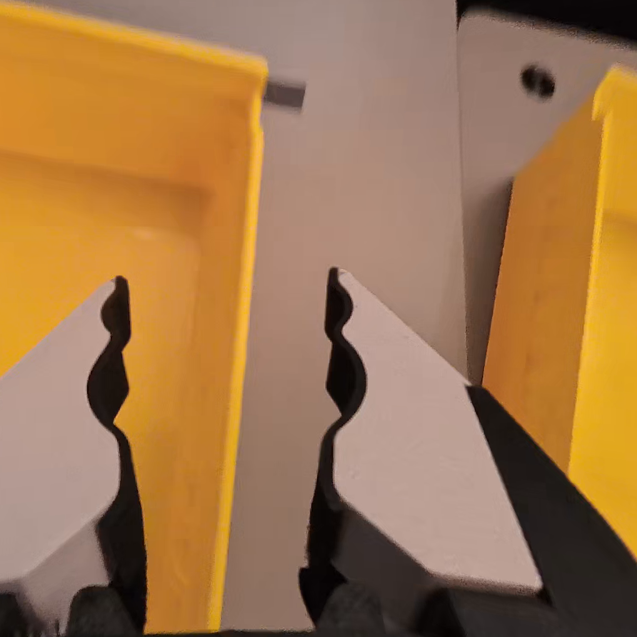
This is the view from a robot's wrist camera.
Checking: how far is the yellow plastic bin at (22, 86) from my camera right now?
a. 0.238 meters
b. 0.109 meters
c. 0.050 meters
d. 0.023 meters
a
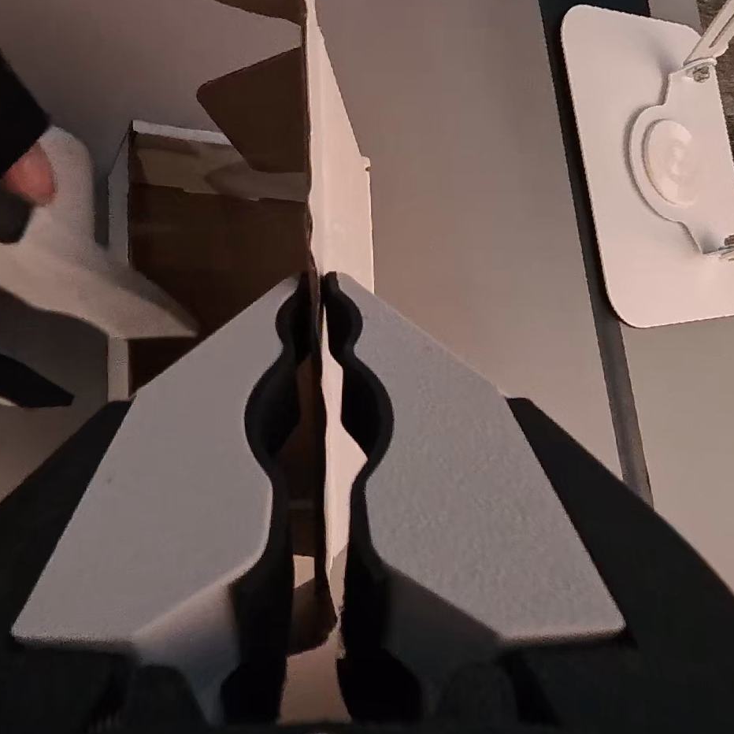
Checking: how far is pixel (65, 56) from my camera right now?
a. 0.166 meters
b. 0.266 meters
b
